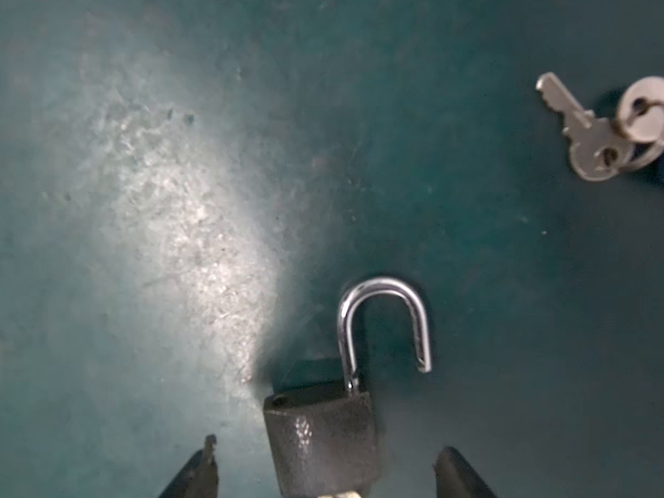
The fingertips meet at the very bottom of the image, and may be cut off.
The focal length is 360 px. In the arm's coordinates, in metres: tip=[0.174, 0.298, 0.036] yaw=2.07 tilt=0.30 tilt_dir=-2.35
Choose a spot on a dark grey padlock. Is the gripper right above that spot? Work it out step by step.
Dark grey padlock: pixel (322, 443)
Where the gripper would land: (325, 438)
Offset right in the image ~ -0.001 m
Offset up in the image ~ 0.000 m
Image right, in the arm's axes = (cos(yaw), sin(yaw)) = (cos(2.07), sin(2.07)) = (-0.479, 0.878)
Image up, in the arm's axes = (-sin(yaw), cos(yaw)) = (-0.878, -0.479)
Move = offset right * image right + offset up * image up = -0.001 * (-0.479, 0.878) + 0.000 * (-0.878, -0.479) = (0.000, -0.001) m
Target = tip + move = (0.174, 0.298) + (0.000, -0.001) = (0.174, 0.297) m
Length of the move = sqrt(0.000**2 + (-0.001)**2) = 0.001 m
Lined up (within 0.02 m)? 0.001 < 0.02, so yes
